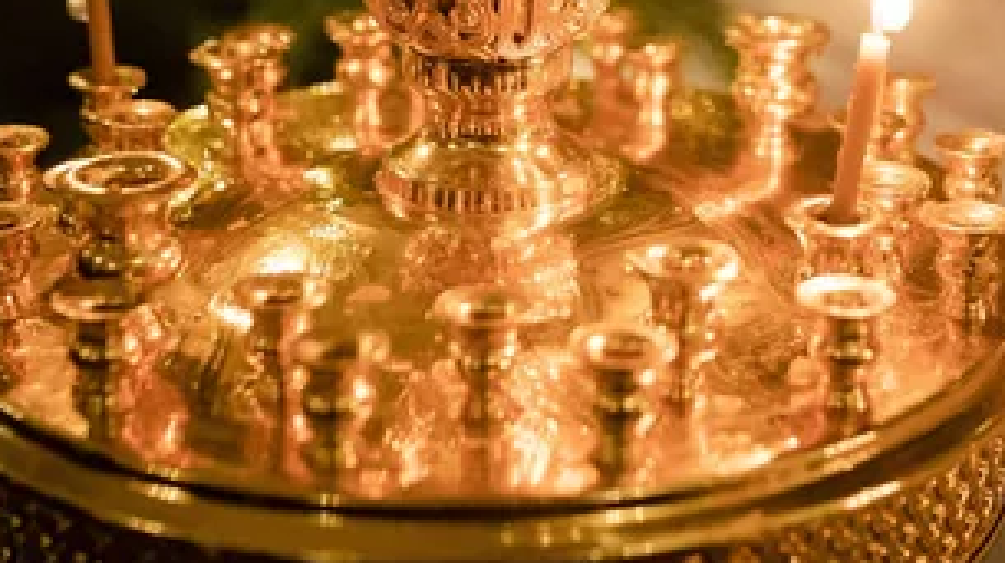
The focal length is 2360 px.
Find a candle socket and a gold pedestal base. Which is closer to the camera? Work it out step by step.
Candle socket: pixel (687, 304), depth ≈ 59.0 cm
Gold pedestal base: pixel (492, 146), depth ≈ 69.2 cm
Compare the depths: 59.0 < 69.2
Answer: candle socket
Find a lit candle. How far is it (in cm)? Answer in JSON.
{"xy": [874, 67], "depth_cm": 61.5}
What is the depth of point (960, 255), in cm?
64.0
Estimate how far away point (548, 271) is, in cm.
65.2
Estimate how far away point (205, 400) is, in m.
0.592
